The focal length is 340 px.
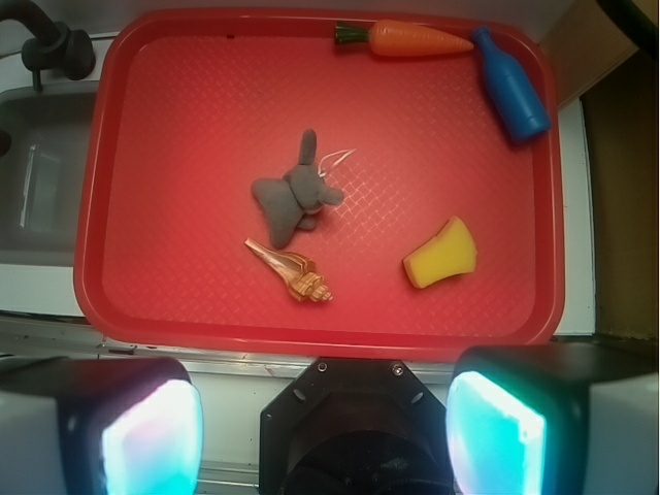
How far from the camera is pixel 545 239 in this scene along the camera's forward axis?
0.291m

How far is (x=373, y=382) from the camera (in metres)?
0.258

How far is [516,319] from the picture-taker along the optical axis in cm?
29.2

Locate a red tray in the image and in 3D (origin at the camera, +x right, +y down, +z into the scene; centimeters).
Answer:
[114,206], at (-17.9, -4.1, 30.0)

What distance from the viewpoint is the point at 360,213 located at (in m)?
0.301

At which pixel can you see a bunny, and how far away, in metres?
(294,195), 0.275 metres

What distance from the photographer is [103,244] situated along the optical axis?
0.296 meters

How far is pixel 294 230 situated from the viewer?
0.296 meters

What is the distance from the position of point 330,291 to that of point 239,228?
0.316 ft

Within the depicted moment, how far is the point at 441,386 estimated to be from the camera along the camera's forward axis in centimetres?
27.3

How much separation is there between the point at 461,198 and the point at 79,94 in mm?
383

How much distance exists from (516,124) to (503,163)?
3.6cm

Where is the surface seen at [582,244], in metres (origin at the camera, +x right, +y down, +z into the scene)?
(0.251, -0.007, 0.301)

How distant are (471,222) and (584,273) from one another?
0.118 metres

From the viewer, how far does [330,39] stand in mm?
316

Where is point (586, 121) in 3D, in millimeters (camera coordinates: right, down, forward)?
(271, -130, 313)
